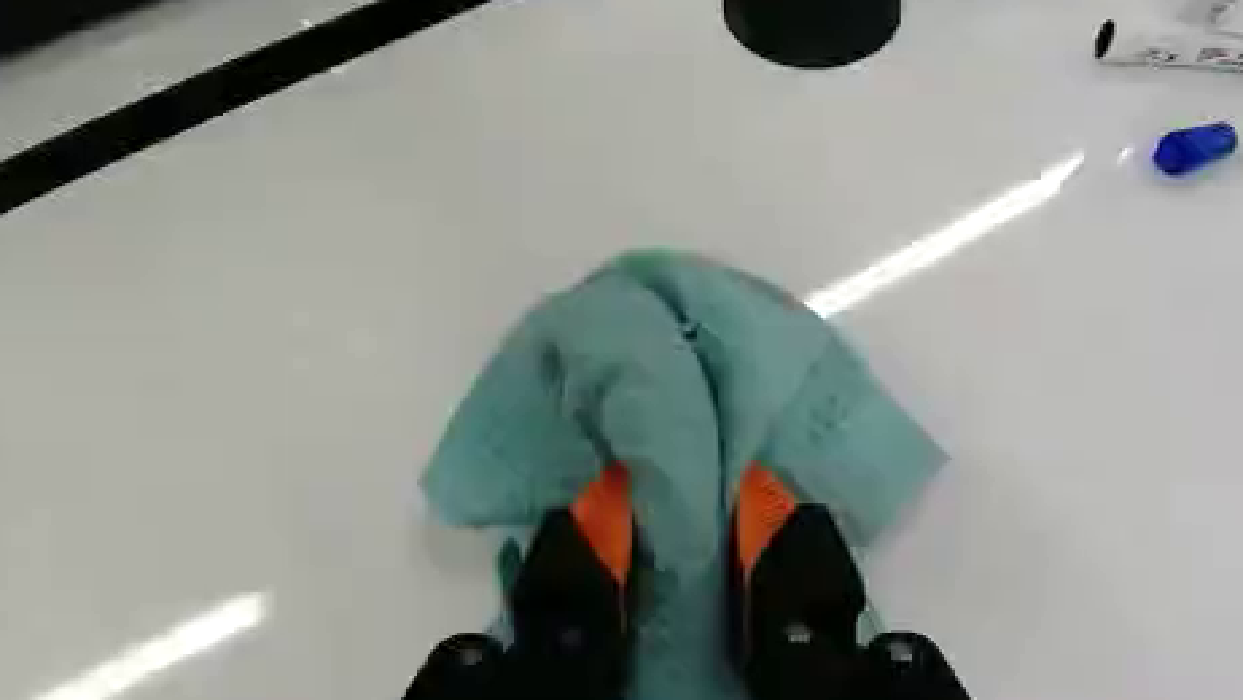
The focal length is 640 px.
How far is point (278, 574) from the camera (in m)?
0.225
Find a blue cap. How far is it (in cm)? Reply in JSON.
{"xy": [1187, 149], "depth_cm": 26.8}
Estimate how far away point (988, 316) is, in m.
0.258
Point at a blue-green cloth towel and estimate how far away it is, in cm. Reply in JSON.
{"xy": [673, 367], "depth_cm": 15.5}
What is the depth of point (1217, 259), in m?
0.264
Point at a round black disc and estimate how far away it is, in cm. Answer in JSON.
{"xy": [811, 9], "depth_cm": 32.8}
